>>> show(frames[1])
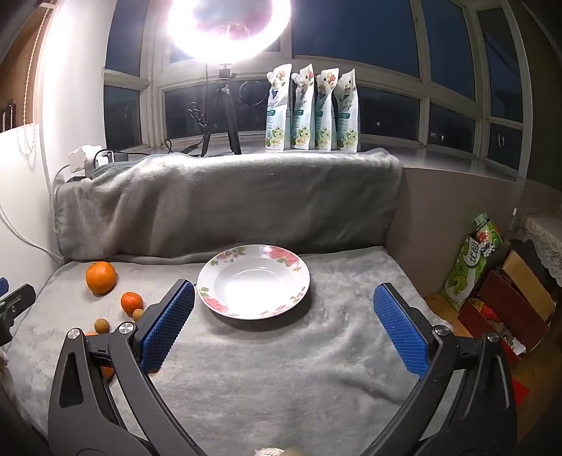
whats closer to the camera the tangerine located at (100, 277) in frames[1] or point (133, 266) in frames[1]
The tangerine located at (100, 277) in frames[1] is nearer.
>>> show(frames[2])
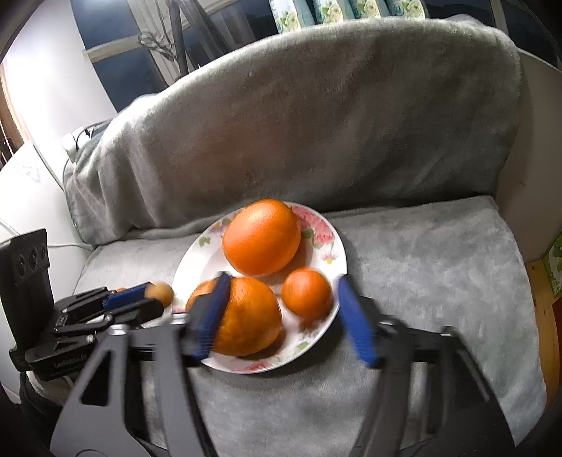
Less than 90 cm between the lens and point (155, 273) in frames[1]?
Yes
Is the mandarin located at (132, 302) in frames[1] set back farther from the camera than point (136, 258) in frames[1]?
No
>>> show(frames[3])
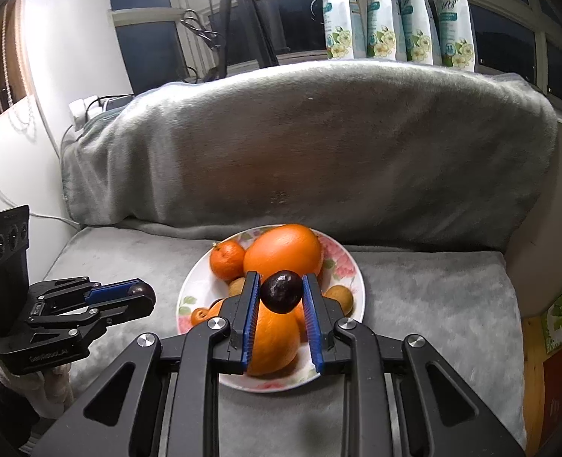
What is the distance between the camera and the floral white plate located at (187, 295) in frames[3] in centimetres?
Around 21.8 cm.
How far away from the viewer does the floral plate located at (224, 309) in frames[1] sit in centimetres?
That's 27.8 cm.
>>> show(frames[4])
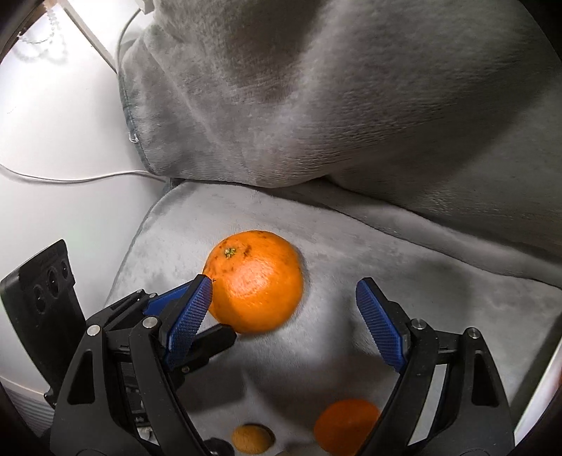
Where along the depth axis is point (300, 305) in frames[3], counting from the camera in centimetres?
Roughly 17.9 cm from the viewpoint.
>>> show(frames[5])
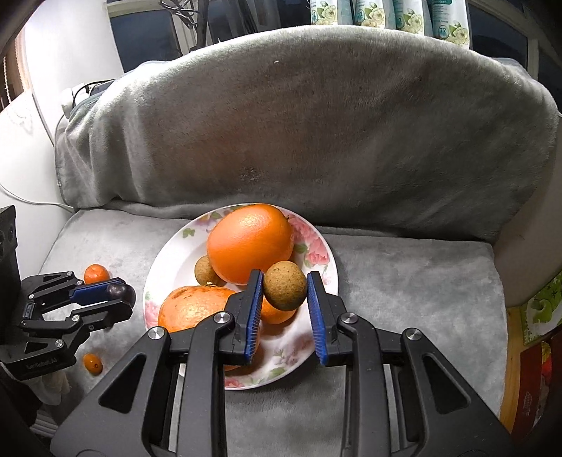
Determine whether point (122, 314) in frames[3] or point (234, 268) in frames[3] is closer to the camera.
point (122, 314) in frames[3]
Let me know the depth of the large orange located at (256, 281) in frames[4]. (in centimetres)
Roughly 11.7 cm from the viewpoint.
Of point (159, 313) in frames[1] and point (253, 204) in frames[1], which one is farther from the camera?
My answer is point (253, 204) in frames[1].
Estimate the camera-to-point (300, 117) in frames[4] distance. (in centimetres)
Around 9.0 cm.
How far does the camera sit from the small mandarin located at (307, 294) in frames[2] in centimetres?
Maybe 13.9 cm.
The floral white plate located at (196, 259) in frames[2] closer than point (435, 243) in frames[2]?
No
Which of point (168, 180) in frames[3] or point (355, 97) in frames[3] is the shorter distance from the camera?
I'd say point (355, 97) in frames[3].
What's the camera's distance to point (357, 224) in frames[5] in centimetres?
Roughly 21.6 cm from the viewpoint.
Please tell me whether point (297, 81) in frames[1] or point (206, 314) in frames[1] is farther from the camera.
Point (297, 81) in frames[1].
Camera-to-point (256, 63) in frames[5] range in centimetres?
Looks like 12.4 cm.
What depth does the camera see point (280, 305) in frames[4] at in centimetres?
Point (280, 305) in frames[4] sits about 11.7 cm away.
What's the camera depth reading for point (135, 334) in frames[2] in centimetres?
Estimated at 6.3 cm.
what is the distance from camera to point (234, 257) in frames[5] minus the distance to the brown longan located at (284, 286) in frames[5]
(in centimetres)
I'd say 4.9 cm.
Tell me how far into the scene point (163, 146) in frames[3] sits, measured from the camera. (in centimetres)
Roughly 23.0 cm from the viewpoint.
